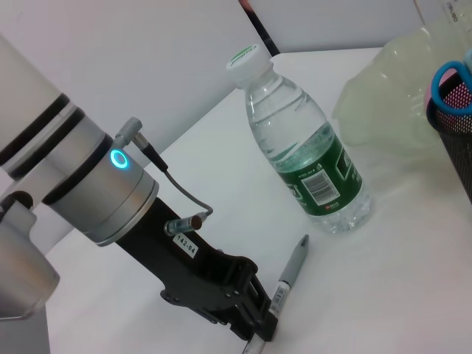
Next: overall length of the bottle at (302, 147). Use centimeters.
18.0 centimetres

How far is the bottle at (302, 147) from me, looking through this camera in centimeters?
35.0 centimetres

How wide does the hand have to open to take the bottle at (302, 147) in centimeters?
5.7 centimetres

